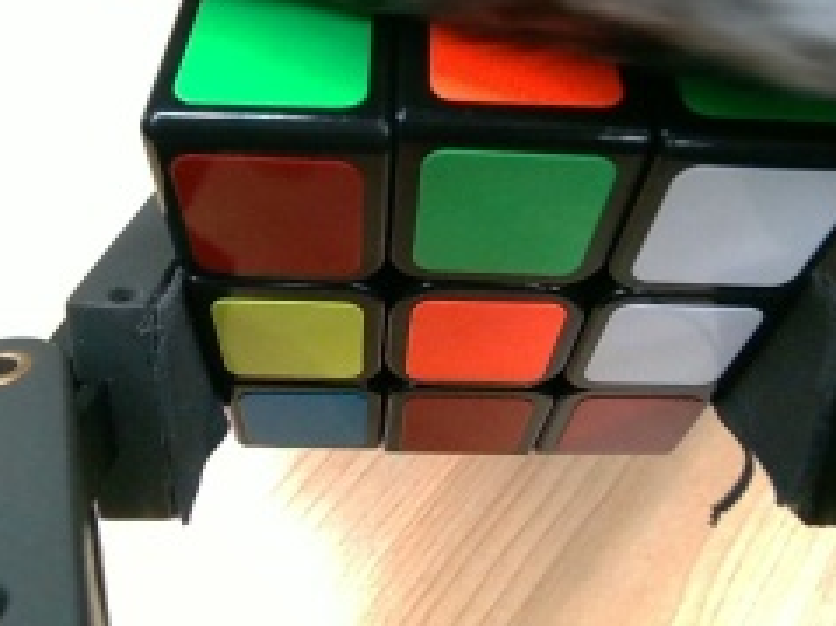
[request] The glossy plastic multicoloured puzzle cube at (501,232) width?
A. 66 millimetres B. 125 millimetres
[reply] A
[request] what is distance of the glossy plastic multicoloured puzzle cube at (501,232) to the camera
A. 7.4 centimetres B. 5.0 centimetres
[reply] A
